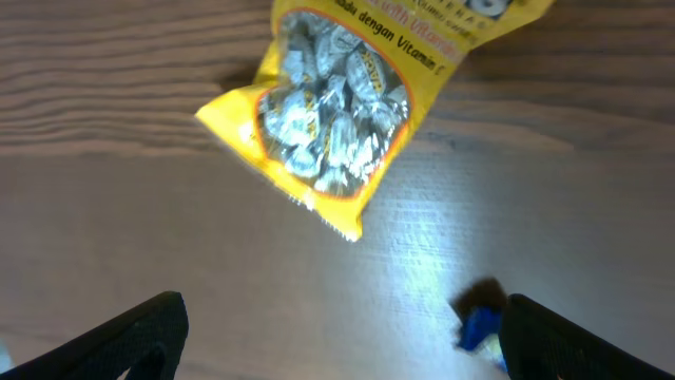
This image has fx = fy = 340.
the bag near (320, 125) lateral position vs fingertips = Left 0.4 inches.
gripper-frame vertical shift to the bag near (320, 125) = Up 1.1 inches.
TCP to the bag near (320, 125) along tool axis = 3.6 inches.
